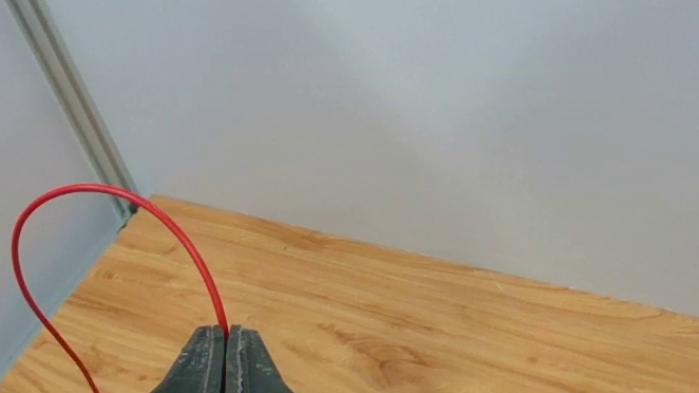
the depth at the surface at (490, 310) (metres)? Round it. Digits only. 0.74
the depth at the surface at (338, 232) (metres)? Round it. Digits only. 0.85
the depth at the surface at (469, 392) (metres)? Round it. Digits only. 0.67
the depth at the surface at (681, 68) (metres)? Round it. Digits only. 0.55
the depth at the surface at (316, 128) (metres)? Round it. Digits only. 0.74
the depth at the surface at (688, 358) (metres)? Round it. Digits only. 0.68
